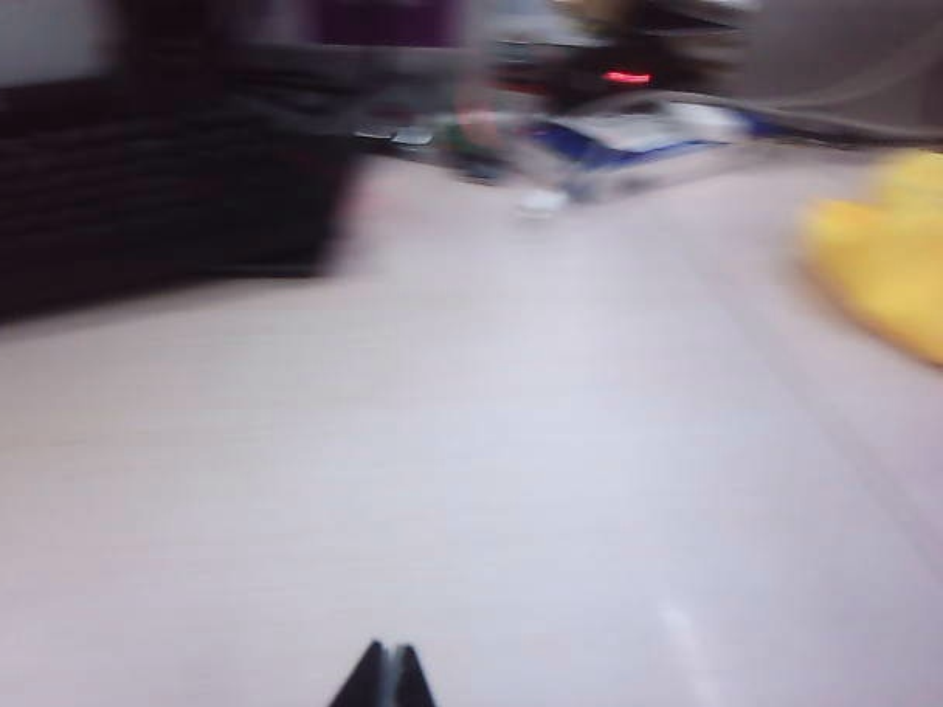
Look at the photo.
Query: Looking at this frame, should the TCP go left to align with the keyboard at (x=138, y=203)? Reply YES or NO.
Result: YES.
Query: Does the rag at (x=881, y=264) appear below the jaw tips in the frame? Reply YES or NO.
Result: NO.
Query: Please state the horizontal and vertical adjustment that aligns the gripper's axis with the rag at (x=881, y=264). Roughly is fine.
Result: 23 cm right and 5 cm down.
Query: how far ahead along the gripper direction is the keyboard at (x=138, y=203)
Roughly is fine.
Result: 31 cm.
